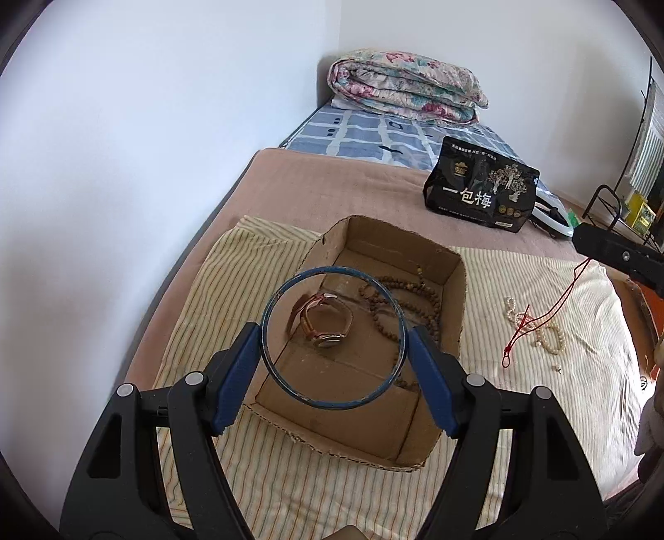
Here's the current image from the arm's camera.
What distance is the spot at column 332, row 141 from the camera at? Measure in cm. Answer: Roughly 71.6 centimeters.
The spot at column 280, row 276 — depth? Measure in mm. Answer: It's roughly 328 millimeters from the lens.
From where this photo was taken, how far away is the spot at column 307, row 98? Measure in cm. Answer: Close to 83.2 centimeters.
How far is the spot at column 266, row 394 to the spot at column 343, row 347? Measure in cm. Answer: approx 9.7 centimeters
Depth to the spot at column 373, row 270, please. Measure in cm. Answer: Depth: 34.3 centimeters.
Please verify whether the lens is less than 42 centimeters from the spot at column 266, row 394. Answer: yep
